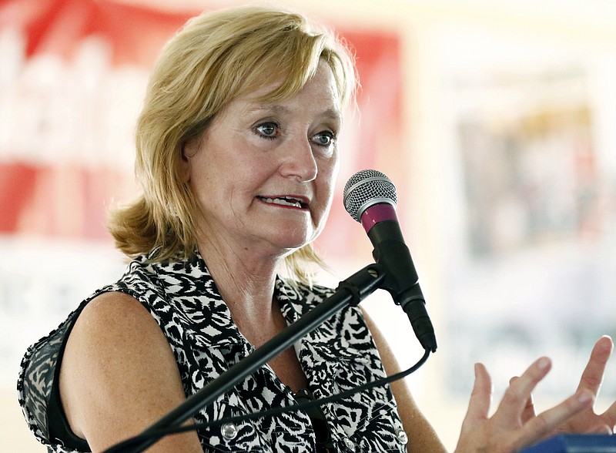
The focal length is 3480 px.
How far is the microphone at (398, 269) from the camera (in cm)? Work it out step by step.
Edges: (377, 170), (425, 349)
Actual size parallel to the image plane: about 17.1 cm
Size in the image = sqrt((425 - 377)^2 + (349 - 170)^2) = 185 px
Depth = focal length * actual size / size in the image = 3480 * 17.1 / 185 = 321.7 cm
